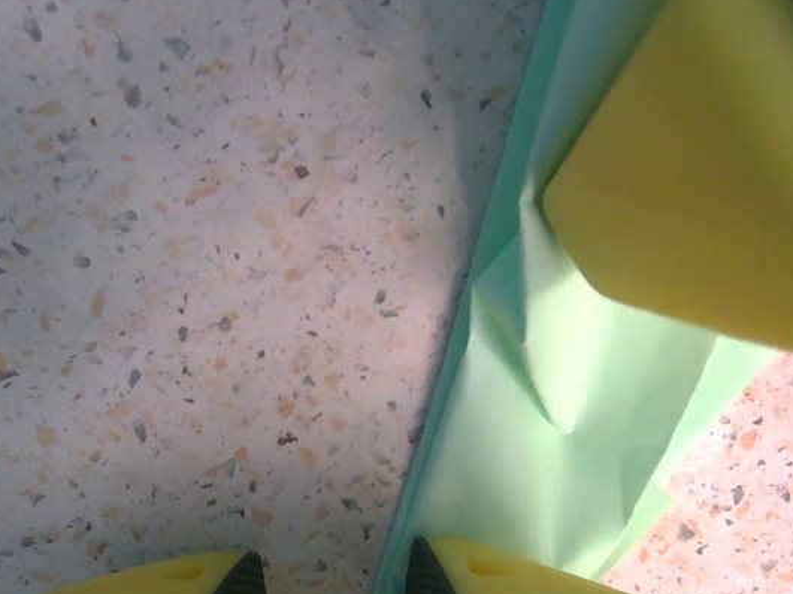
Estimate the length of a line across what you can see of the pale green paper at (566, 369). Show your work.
Actual size ≈ 4.5 cm
Edge pixels: (453, 336), (717, 414)
Apparent size = √((717 - 453)² + (414 - 336)²) = 275 px
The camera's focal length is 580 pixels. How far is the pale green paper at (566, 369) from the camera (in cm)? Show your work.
Depth = focal length × actual size / apparent size = 580 × 4.5 / 275 = 9.5 cm
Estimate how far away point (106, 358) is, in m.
0.09
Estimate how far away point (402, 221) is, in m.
0.09
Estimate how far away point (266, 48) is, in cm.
8.6
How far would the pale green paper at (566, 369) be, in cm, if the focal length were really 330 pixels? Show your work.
Depth = focal length × actual size / apparent size = 330 × 4.5 / 275 = 5.4 cm
